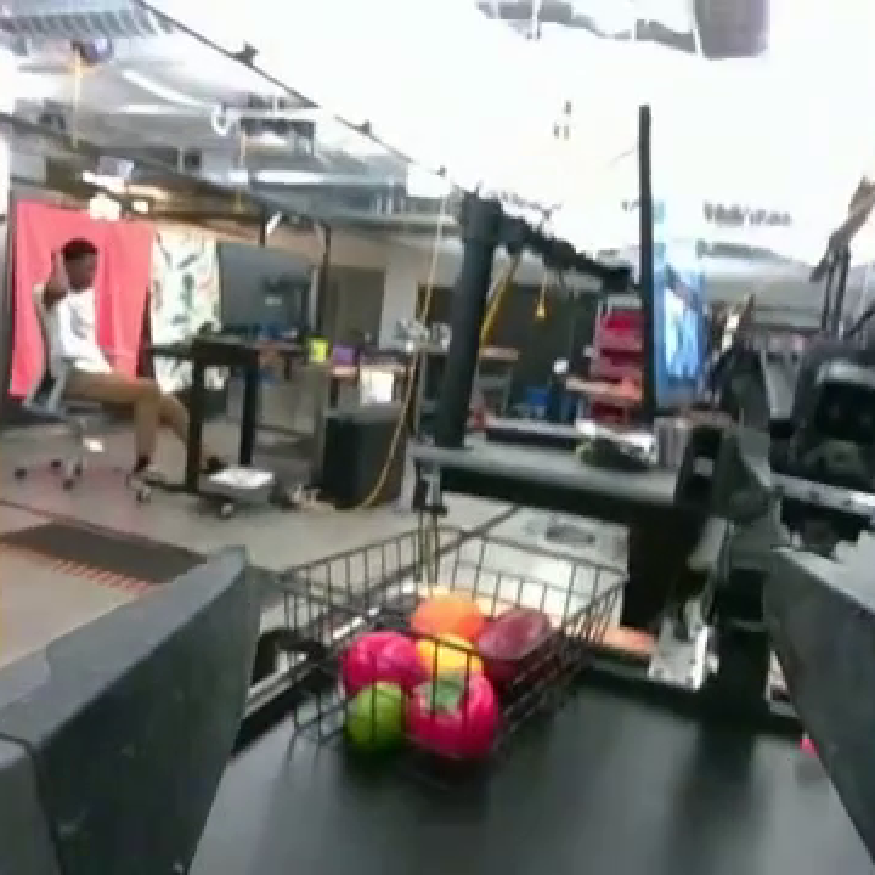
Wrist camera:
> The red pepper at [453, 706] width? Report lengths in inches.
That'd be about 2.7in.
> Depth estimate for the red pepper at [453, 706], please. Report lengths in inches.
The camera is 23.2in from the red pepper at [453, 706].
